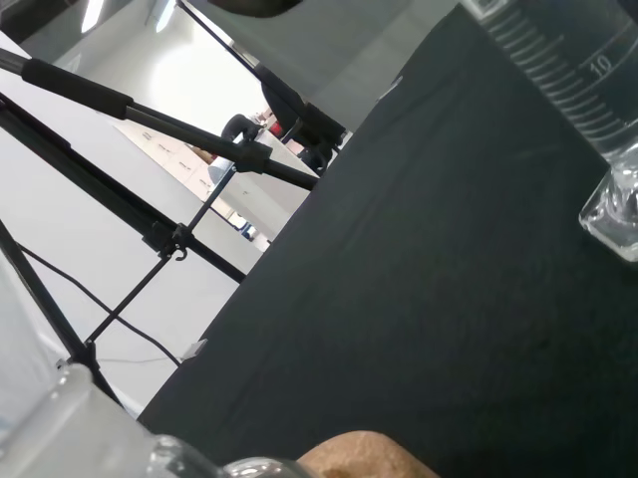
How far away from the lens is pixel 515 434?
14.9 cm

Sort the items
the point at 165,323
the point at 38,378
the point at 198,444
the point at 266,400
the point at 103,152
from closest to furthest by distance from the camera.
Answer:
the point at 38,378
the point at 266,400
the point at 198,444
the point at 165,323
the point at 103,152

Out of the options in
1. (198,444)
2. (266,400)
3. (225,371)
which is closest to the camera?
(266,400)

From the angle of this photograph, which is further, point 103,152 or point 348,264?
point 103,152

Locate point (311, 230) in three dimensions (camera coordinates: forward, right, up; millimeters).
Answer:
(520, -9, 8)

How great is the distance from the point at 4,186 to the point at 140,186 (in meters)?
0.539

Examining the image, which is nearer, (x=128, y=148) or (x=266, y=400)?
(x=266, y=400)

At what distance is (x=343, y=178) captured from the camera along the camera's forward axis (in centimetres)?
57.5

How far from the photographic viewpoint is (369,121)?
2.287 ft

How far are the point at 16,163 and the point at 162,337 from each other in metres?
0.778

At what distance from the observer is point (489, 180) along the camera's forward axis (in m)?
0.280

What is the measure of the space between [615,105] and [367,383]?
13.1 cm

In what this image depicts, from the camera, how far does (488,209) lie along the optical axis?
257 mm

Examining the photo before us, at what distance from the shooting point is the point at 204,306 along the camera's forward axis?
7.611ft

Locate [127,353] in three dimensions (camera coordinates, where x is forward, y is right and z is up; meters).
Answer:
(2.168, -0.688, -0.401)

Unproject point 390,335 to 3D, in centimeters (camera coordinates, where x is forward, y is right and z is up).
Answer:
(24.6, 2.8, -3.9)

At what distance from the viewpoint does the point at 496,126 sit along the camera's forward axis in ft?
1.072

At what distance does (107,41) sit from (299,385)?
7068mm

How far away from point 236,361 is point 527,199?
23.9cm

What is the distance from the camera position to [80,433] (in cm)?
10.8

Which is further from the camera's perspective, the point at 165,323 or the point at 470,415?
the point at 165,323

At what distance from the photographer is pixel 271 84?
3319 mm

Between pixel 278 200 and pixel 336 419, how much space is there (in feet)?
7.923
